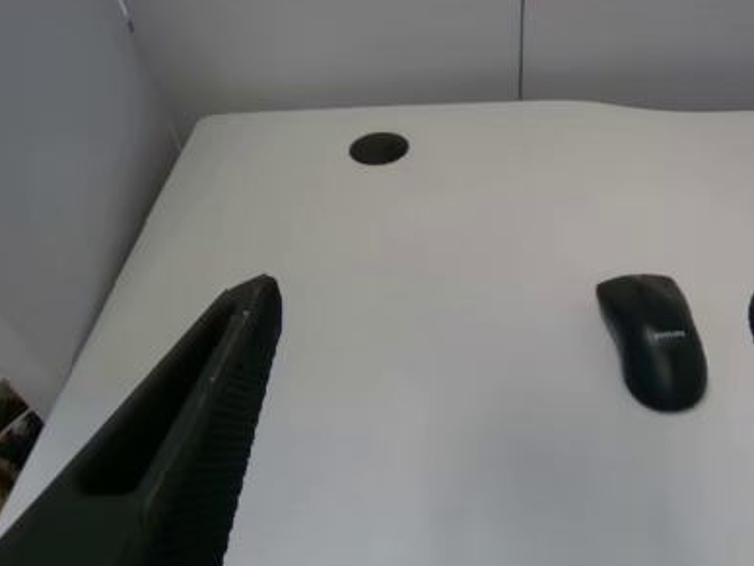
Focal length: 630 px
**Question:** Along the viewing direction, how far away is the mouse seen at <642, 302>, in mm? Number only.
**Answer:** 424

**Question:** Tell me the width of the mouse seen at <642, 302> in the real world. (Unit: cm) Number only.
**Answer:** 5.1

